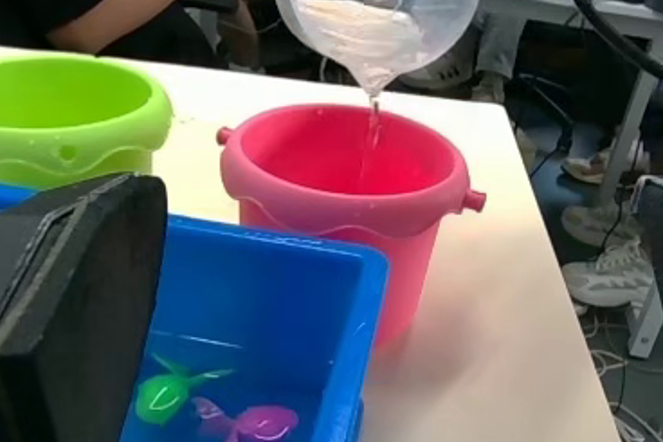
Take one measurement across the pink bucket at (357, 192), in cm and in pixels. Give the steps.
Actual size ≈ 11.3 cm
Edge pixels: (271, 110), (429, 260)
Size in the image = √((429 - 271)² + (260 - 110)²) = 218 px
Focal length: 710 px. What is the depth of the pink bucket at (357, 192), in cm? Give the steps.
Distance = focal length × actual size / size in the image = 710 × 11.3 / 218 = 36.8 cm
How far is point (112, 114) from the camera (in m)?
0.40
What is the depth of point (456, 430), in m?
0.32
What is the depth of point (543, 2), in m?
1.18
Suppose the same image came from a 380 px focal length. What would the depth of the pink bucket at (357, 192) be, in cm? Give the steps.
Distance = focal length × actual size / size in the image = 380 × 11.3 / 218 = 19.7 cm
